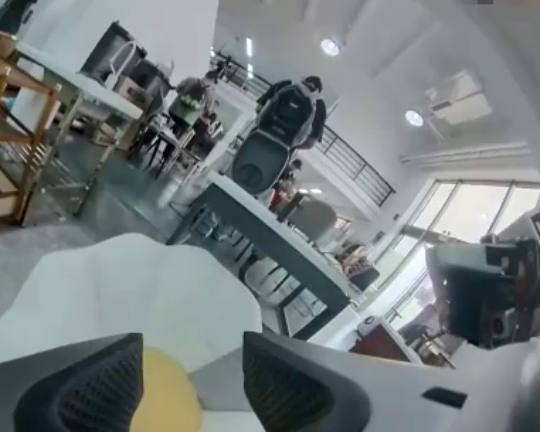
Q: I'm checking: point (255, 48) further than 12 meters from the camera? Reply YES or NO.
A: NO
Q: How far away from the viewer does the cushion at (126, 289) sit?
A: 0.52 meters
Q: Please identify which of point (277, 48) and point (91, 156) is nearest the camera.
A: point (91, 156)
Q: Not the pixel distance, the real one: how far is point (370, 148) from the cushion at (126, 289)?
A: 8.60 meters
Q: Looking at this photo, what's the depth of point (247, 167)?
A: 1.56 meters
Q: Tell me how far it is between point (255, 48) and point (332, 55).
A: 2.41 meters
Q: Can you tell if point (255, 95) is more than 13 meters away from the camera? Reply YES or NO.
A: NO
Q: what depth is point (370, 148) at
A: 7.66 meters
